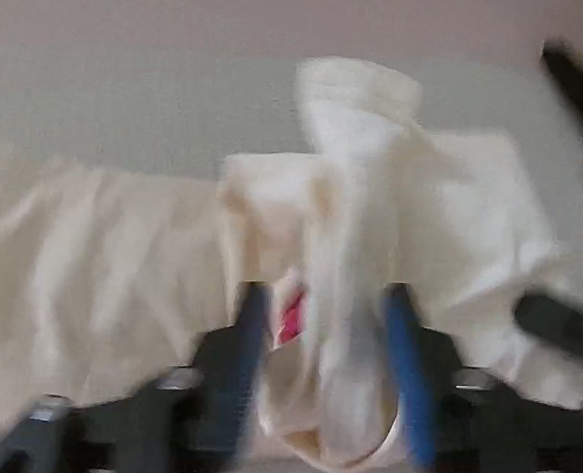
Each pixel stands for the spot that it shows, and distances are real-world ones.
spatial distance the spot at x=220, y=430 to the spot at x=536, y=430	5.7 cm
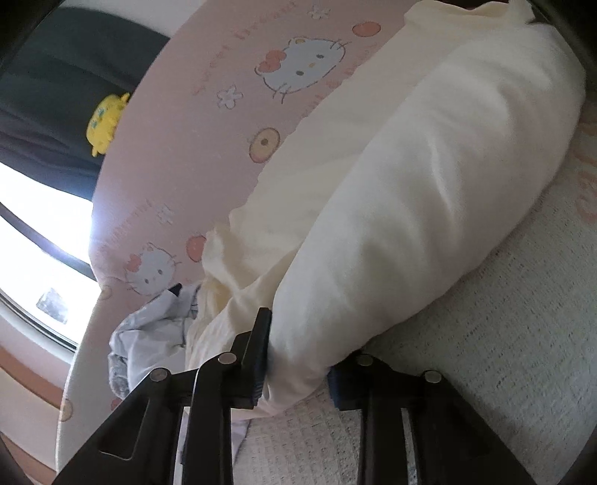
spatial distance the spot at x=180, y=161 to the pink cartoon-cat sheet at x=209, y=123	9.7 cm
